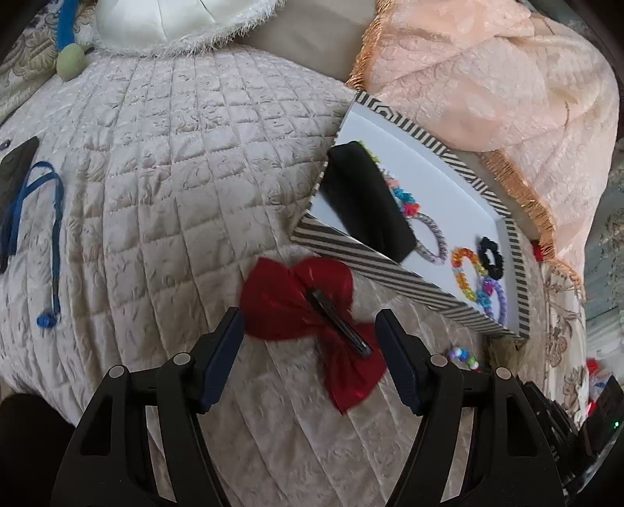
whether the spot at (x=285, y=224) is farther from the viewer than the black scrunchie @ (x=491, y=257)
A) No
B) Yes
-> A
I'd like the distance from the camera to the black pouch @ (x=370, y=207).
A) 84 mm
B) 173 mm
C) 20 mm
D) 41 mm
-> B
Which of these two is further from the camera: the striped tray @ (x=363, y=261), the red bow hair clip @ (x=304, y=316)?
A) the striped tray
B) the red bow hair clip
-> A
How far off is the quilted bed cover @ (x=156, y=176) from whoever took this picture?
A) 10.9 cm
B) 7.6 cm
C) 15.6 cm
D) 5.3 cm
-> C
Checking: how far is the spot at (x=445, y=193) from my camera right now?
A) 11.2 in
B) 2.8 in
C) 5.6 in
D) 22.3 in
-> A
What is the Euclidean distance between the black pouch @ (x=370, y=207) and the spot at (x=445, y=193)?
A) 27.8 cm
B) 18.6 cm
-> B
